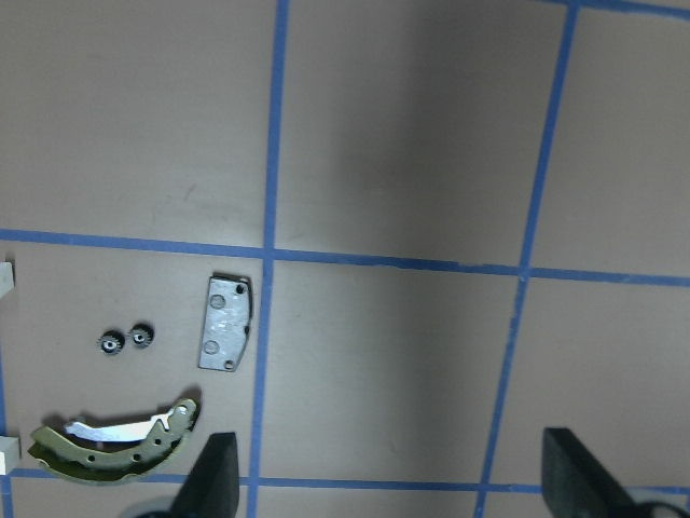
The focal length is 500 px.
(1) If you stretched a string from point <88, 337> straight to point <57, 377>, how long would it be?
[A] 0.160 metres [B] 0.052 metres [C] 0.091 metres
Solution: B
(2) If you stretched a string from point <574, 23> straight to point <651, 52>, how long would it be?
[A] 0.076 metres [B] 0.040 metres
Solution: A
(3) If you stretched a string from point <196, 52> straight to point <528, 30>, how long would it be?
[A] 0.281 metres [B] 0.827 metres [C] 1.418 metres [D] 0.482 metres
Solution: A
(4) Could you estimate how far point <651, 52> is from the camera?
[A] 0.239 metres [B] 0.789 metres [C] 1.432 metres [D] 0.434 metres
Solution: D
(5) i need the depth for point <57, 377>
[A] 1.039 metres [B] 0.475 metres
Solution: B
(6) How far into the scene is point <88, 337>, counting from the camera?
[A] 0.469 metres [B] 0.750 metres
Solution: A
(7) I want to know how far point <574, 23> is from the camera.
[A] 0.424 metres [B] 0.233 metres
Solution: A
